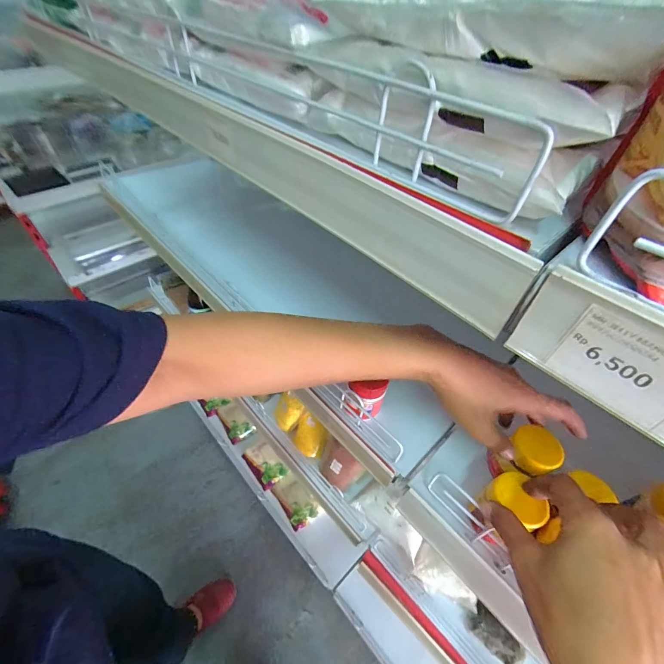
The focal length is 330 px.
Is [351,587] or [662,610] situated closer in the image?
[662,610]

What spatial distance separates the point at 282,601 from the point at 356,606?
25.9 centimetres

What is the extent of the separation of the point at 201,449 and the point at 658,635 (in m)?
1.396

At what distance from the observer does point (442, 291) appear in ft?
0.584

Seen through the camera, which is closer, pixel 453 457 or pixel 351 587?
pixel 453 457

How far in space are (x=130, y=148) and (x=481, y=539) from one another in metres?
1.567

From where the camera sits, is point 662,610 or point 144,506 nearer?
point 662,610

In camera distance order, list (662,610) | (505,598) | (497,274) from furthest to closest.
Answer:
(505,598) > (662,610) > (497,274)

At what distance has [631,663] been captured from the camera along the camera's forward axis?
0.155 metres

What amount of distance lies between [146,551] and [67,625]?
3.161ft

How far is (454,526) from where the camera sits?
0.314 m

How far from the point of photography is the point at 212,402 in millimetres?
1310

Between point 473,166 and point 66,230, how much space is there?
6.649ft

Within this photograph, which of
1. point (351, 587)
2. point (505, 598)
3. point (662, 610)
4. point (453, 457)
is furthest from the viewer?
point (351, 587)

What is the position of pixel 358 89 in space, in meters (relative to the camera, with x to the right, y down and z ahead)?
(0.015, -0.135, 0.184)

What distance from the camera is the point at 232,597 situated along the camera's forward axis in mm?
1033

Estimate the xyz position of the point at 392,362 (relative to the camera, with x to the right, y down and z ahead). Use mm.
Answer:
(49, 25, 268)

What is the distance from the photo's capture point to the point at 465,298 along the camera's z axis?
169mm

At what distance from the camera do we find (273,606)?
39.99 inches

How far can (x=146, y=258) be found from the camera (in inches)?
57.11

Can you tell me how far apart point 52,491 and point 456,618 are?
1.413 m

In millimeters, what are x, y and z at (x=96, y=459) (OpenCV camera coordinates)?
(-932, 503, 1308)

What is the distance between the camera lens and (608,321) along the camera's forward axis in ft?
0.407
